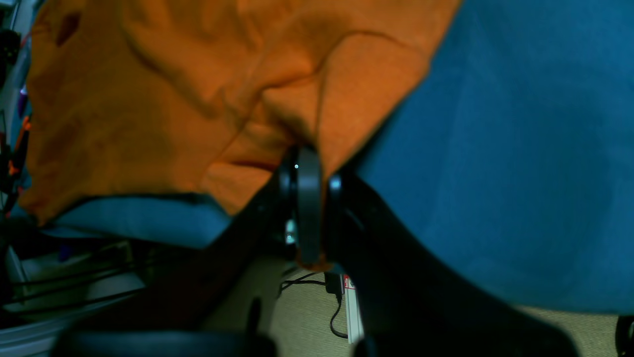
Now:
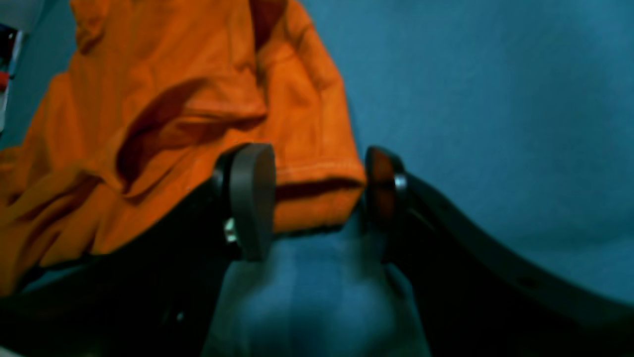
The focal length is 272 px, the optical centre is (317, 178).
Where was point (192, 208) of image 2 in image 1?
on the gripper
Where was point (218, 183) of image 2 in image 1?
on the gripper
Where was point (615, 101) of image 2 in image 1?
out of view
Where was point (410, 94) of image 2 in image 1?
out of view
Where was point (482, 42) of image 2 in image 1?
out of view
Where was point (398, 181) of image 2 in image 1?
moved
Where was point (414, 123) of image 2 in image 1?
out of view
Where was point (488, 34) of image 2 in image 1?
out of view
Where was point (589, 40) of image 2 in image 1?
out of view
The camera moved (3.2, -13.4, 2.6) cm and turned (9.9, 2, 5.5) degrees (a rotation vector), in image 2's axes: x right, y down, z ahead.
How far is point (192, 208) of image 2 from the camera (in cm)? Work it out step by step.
Match in image 1: it moves with the camera, so can't triangulate
Estimated depth: about 7.9 cm
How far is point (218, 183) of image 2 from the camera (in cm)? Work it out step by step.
Match in image 1: it moves with the camera, so can't triangulate
Estimated depth: about 8.4 cm
